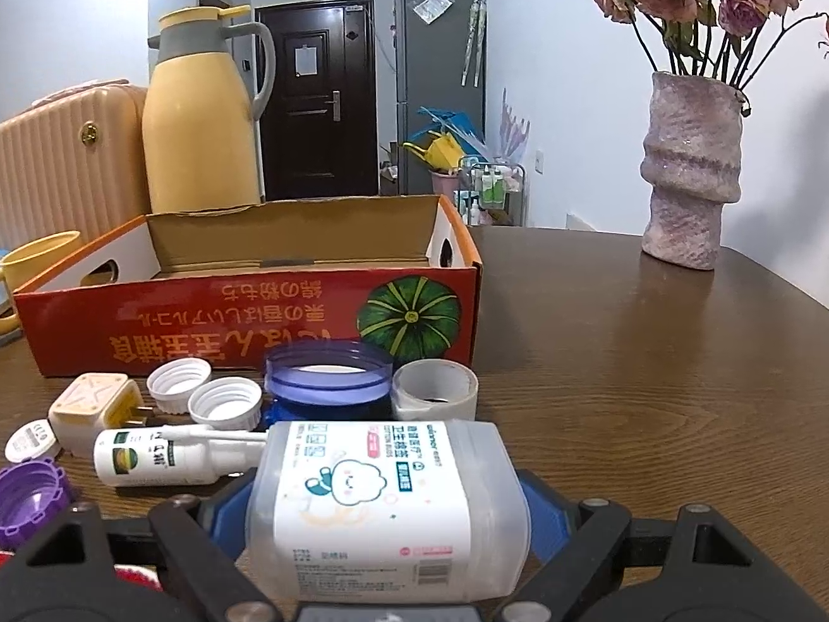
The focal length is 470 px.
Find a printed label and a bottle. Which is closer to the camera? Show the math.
Printed label: pixel (373, 512), depth: about 11.6 cm
Bottle: pixel (127, 456), depth: about 19.0 cm
Compare the depths: 11.6 < 19.0
Closer: printed label
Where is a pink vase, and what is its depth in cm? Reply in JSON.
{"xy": [696, 124], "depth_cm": 40.1}
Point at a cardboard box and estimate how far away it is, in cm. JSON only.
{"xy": [218, 287], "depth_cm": 25.6}
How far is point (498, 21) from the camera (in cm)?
204.0
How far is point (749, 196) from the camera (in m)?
0.563
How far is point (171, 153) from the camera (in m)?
0.455
